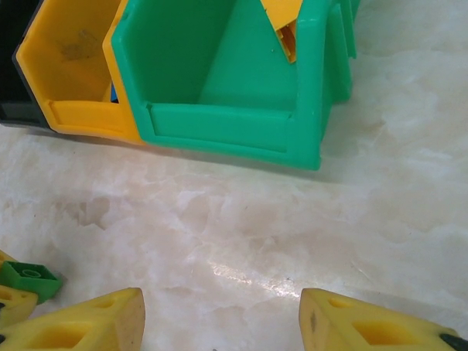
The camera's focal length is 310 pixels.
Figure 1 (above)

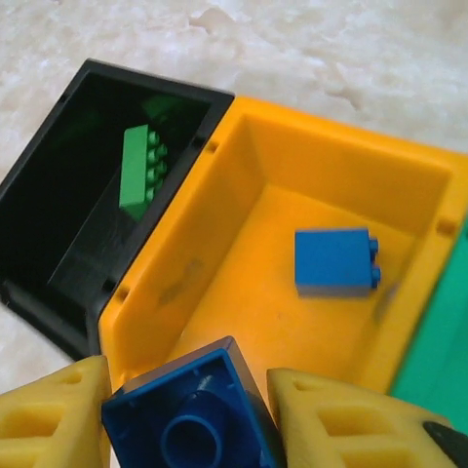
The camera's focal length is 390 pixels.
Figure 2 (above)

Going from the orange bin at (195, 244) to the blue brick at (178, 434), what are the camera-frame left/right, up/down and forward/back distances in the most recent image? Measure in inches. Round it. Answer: left 0 inches / down 2 inches / back 5 inches
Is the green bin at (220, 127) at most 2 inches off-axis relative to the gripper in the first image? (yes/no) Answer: yes
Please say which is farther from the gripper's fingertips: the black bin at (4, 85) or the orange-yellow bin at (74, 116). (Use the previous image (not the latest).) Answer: the black bin
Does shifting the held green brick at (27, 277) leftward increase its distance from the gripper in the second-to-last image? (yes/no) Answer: yes
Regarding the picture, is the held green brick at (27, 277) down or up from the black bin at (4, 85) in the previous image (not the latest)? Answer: down
